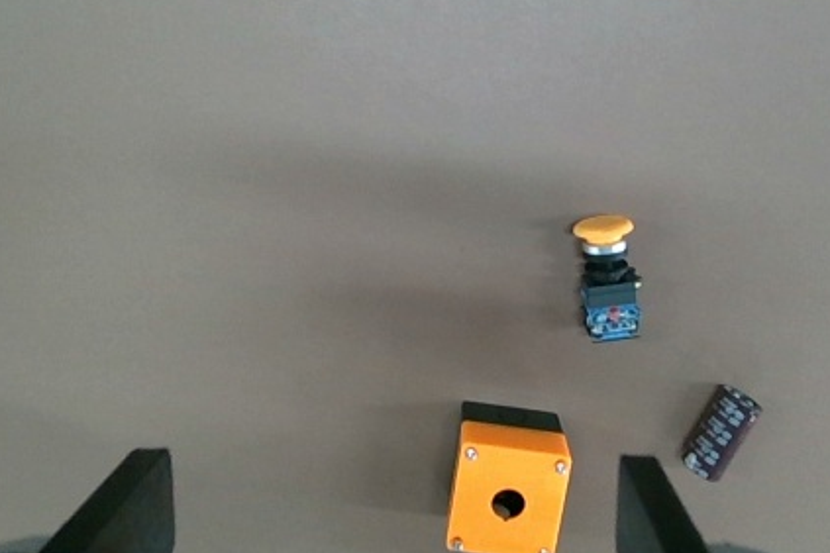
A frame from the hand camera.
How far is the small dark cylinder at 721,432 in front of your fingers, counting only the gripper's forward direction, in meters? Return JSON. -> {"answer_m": 0.344}
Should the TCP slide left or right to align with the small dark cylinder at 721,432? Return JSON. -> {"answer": "right"}
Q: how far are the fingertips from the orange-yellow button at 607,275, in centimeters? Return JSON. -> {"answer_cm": 35.5}
